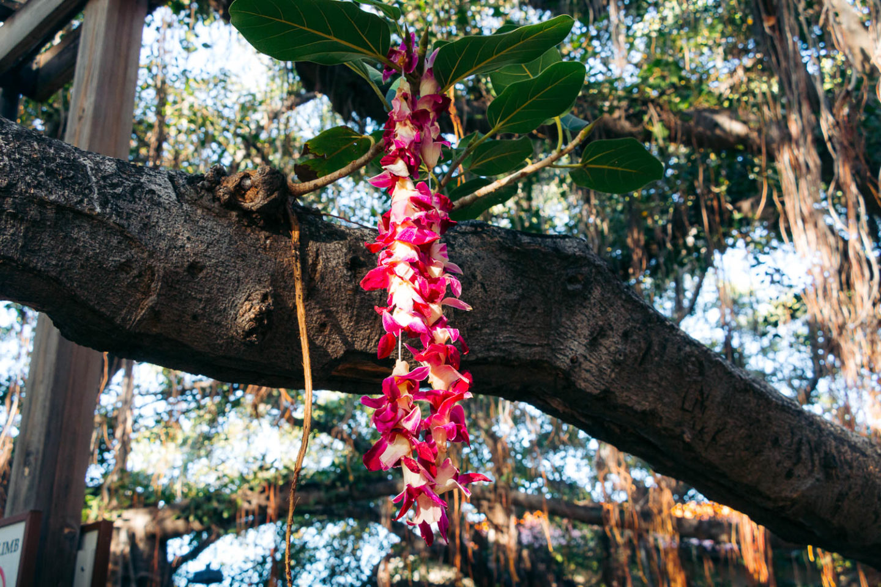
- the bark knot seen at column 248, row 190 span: 0.083 meters
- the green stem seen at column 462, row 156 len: 0.081 meters
